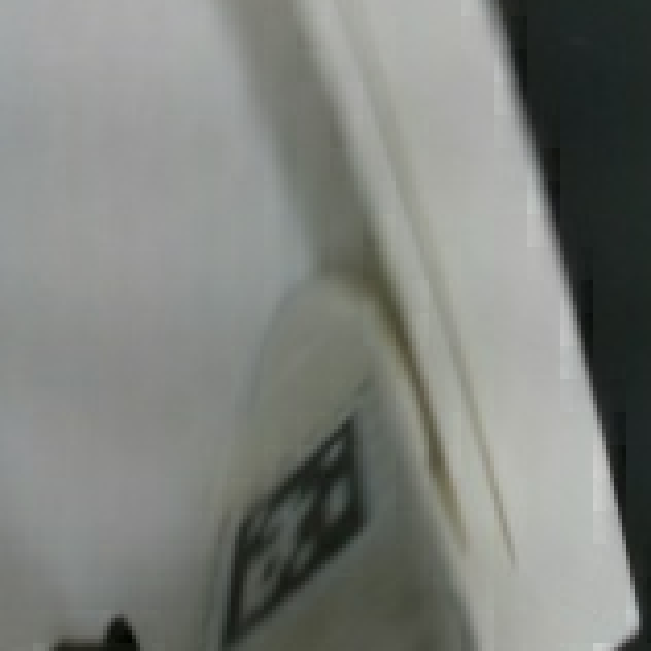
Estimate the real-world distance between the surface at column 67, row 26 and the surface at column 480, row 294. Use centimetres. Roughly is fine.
About 9 cm.
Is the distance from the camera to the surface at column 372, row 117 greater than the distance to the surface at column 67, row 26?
No.
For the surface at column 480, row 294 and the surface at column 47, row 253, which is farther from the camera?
The surface at column 47, row 253.
